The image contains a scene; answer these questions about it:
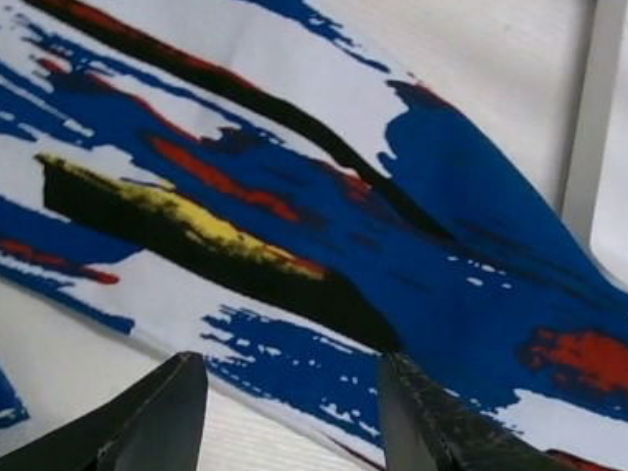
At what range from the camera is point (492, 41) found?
30.5cm

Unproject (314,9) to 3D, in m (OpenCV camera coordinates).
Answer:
(0.000, -0.084, 0.249)

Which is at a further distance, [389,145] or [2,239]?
[389,145]

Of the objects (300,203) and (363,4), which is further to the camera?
(363,4)

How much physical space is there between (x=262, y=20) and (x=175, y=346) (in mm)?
125

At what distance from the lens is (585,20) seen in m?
0.33

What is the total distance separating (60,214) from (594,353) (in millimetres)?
210

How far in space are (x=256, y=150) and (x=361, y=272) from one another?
6.0 cm

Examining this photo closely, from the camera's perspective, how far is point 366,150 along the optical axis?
247mm

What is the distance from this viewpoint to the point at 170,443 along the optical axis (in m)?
0.11

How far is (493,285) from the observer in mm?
243

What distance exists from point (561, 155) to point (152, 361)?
0.21 metres

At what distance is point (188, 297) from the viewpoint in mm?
227

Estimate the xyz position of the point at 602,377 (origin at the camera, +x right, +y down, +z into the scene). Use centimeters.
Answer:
(12.0, 5.9, 26.3)

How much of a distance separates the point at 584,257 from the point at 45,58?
0.685ft

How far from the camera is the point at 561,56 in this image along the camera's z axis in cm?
31.8

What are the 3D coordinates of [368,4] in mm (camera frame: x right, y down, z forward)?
(23, -99, 287)

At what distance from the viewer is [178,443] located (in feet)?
0.40

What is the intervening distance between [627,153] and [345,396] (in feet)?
0.56

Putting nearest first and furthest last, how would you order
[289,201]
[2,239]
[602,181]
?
[2,239], [289,201], [602,181]

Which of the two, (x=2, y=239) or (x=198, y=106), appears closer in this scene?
(x=2, y=239)

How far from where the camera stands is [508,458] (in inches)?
3.23

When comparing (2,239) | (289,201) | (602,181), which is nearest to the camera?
(2,239)
